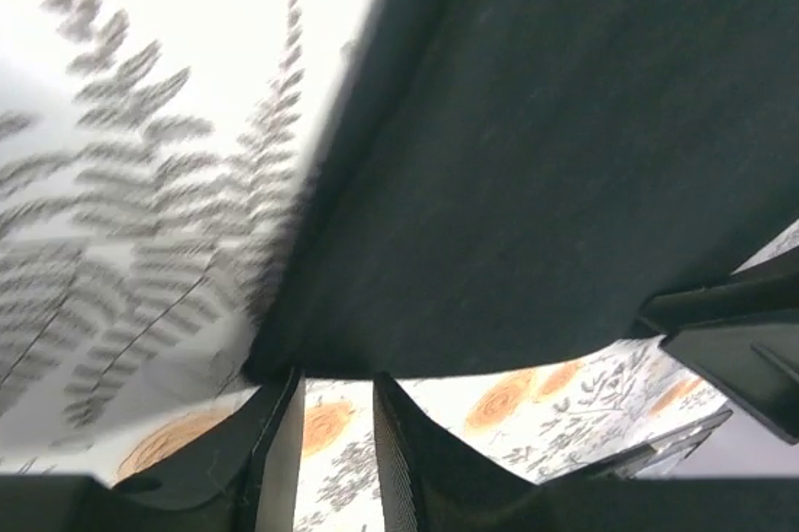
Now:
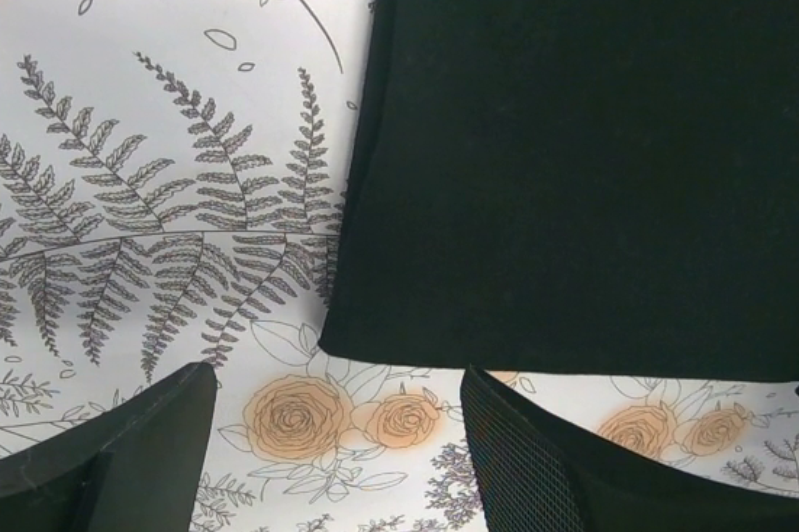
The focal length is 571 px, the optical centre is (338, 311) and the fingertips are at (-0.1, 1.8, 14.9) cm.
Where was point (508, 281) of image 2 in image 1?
[471, 290]
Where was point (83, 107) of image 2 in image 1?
out of view
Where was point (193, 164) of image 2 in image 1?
[73, 135]
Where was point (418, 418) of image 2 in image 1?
[329, 425]
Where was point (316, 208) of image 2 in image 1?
[266, 202]
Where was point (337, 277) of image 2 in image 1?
[284, 288]
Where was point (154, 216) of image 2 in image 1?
out of view
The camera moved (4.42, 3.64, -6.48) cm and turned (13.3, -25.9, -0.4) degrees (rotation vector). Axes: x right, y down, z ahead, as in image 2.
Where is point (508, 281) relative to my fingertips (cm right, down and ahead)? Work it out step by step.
In image 1: (471, 290)
Lens distortion: small
Corrected for the turn = (471, 290) rotated by (-13.3, 25.9, 0.4) degrees = (809, 441)
Shift in x = 809 - 508 = 301 px
Pixels from centre = 809 - 338 = 471 px
Depth = (focal length * move right - pixels from centre * move ahead) / shift = (571 * 4.42 - 471 * (-6.48)) / 301 = (2523.82 - (-3052.08)) / 301 = 5575.9 / 301 = 18.5 cm
Right of the camera = (x - centre x) * depth / focal length = (508 - 338) * 18.5 / 571 = 5.5 cm
Down from the camera = (y - centre y) * depth / focal length = (281 - 311) * 18.5 / 571 = -1.0 cm
From the fingertips = (right, down, depth) - fingertips = (5.5, -1.0, 18.5) - (-0.1, 1.8, 14.9) = (5.6, -2.8, 3.6) cm
Is that point where the fingertips would close? no
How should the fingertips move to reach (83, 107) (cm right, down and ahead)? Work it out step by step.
In image 1: out of view, so can't triangulate
Estimated depth: about 15.2 cm
Right of the camera = (x - centre x) * depth / focal length = (83 - 338) * 15.2 / 571 = -6.8 cm
Down from the camera = (y - centre y) * depth / focal length = (107 - 311) * 15.2 / 571 = -5.4 cm
From the fingertips = (right, down, depth) - fingertips = (-6.8, -5.4, 15.2) - (-0.1, 1.8, 14.9) = (-6.7, -7.2, 0.3) cm
Is that point where the fingertips would close? no
